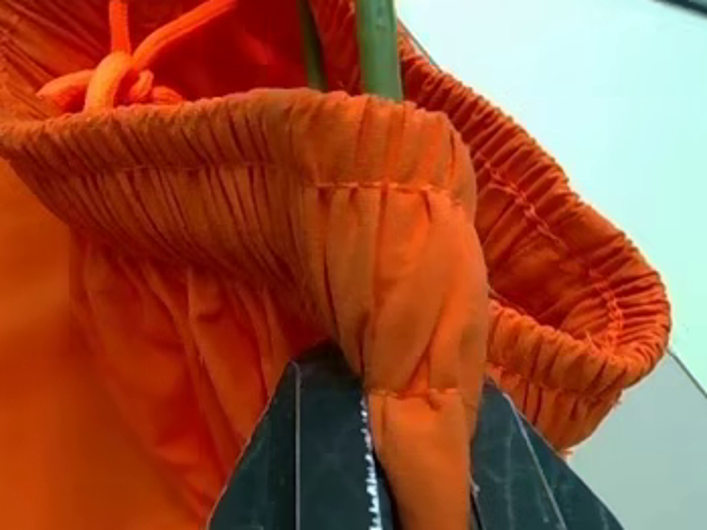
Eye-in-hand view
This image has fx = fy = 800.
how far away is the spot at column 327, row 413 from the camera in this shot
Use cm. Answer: Somewhere near 7.0 cm.
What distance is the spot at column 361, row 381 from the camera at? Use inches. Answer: I'd estimate 2.9 in.
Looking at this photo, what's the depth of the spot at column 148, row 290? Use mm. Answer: It's about 140 mm away.
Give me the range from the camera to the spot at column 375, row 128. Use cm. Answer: The camera is 7.8 cm from the spot at column 375, row 128.
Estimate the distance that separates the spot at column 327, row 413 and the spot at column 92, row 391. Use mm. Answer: ~167 mm
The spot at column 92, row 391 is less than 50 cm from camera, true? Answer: Yes
